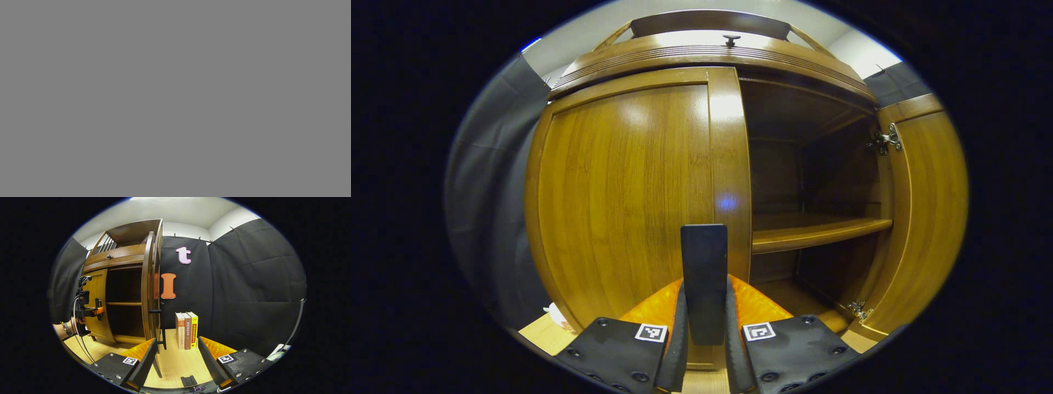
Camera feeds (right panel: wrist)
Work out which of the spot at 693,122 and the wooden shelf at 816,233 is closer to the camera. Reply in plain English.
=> From the camera's viewpoint, the closer of the spot at 693,122 and the wooden shelf at 816,233 is the spot at 693,122.
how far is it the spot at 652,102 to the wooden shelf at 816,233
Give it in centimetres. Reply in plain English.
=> The straight-line distance between the spot at 652,102 and the wooden shelf at 816,233 is 26.3 centimetres.
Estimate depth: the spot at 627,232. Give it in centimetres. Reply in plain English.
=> The camera sees the spot at 627,232 at a depth of 15.1 centimetres.
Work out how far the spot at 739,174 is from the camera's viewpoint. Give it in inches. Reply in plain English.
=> From the lens, the spot at 739,174 is about 6.0 inches away.
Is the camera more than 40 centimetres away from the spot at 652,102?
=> no
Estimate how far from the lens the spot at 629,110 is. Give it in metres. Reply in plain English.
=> The camera sees the spot at 629,110 at a depth of 0.151 metres.
